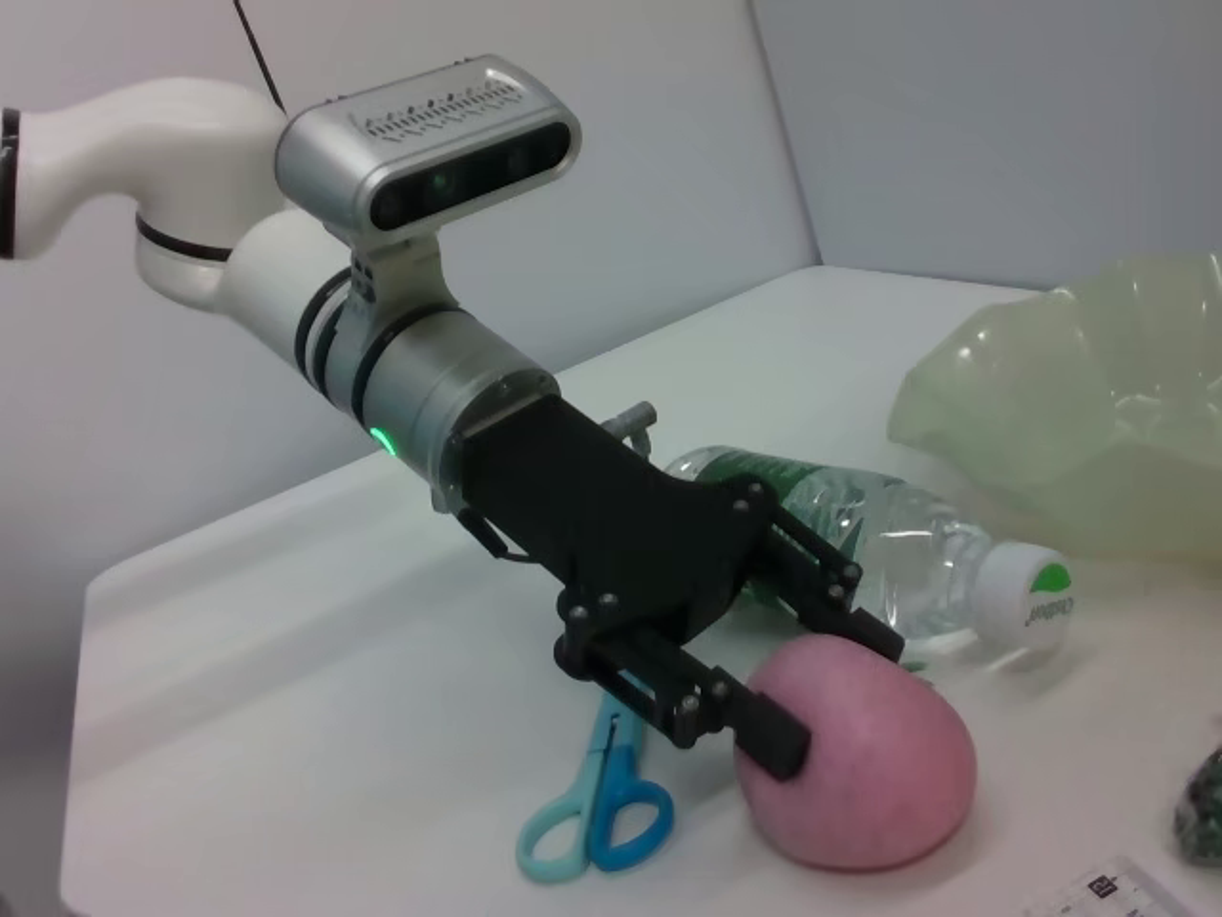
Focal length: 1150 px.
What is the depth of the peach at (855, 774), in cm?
31.1
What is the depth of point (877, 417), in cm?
61.4
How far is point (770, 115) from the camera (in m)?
0.898
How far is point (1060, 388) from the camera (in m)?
0.518
